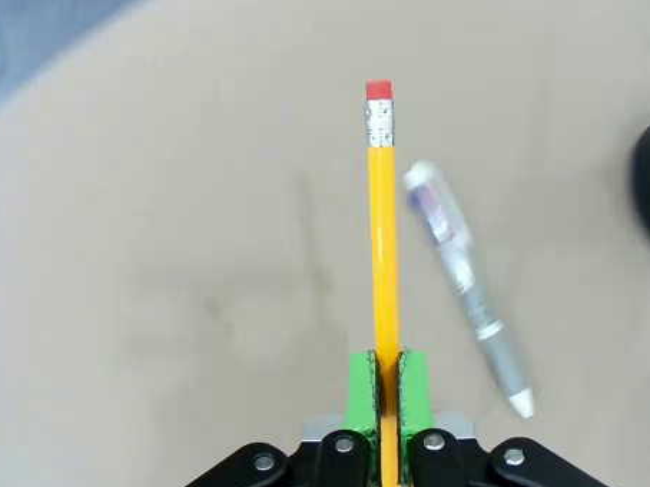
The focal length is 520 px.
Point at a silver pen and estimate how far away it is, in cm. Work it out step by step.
Location: (431, 199)
Edge pixels: (414, 165), (533, 413)
Apparent size = √((533 − 414)² + (413 − 165)²) = 275 px
Real size ≈ 14.5 cm
Distance = focal length × real size ÷ apparent size = 520 × 14.5 ÷ 275 = 27.4 cm
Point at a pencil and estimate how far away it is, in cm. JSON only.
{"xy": [387, 343], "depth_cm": 14.1}
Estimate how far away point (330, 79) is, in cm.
26.2
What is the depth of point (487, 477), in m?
0.096
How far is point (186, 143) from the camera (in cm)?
25.5
